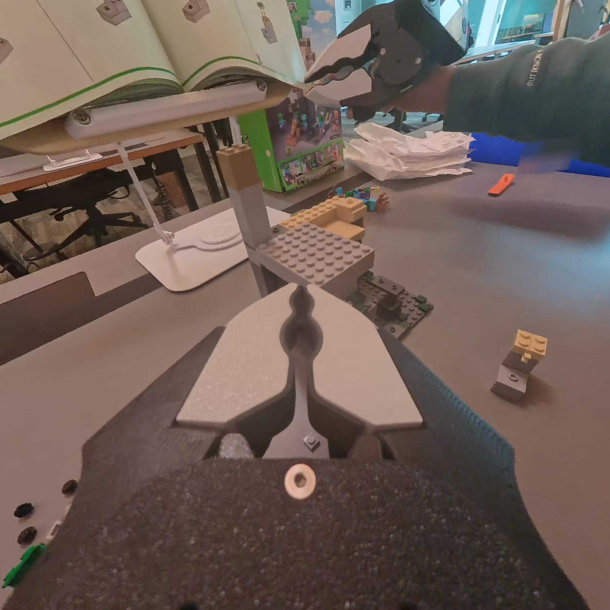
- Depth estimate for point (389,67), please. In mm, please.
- 290 mm.
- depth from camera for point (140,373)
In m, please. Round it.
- 0.23 m.
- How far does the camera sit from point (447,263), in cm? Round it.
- 30 cm.
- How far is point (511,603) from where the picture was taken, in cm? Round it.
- 4 cm.
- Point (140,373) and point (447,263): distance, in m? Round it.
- 0.34 m.
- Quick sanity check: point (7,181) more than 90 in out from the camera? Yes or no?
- No.
